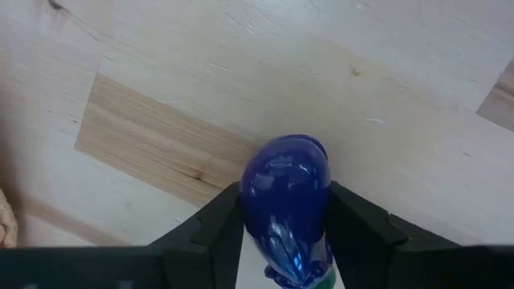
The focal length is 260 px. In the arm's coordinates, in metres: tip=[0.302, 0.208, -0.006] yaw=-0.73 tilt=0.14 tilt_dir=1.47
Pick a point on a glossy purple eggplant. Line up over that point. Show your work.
Glossy purple eggplant: at (286, 176)
Where the gripper would land: (283, 190)
Offset right in the picture ≈ 0.001 m
Offset up in the picture ≈ 0.014 m
Picture right, in the arm's axes = (cos(yaw), sin(yaw)) = (cos(-0.73), sin(-0.73)) = (0.745, -0.667)
Picture up, in the arm's axes = (-sin(yaw), cos(yaw)) = (0.667, 0.745)
Move = offset right × picture right + offset up × picture up = 0.001 × (0.745, -0.667) + 0.014 × (0.667, 0.745) = (0.010, 0.010) m
New position = tip + move = (0.302, 0.208) + (0.010, 0.010) = (0.312, 0.218) m
Distance to move = √(0.010² + 0.010²) = 0.014 m
Lined up already (within 0.02 m)? 0.014 < 0.02, so yes
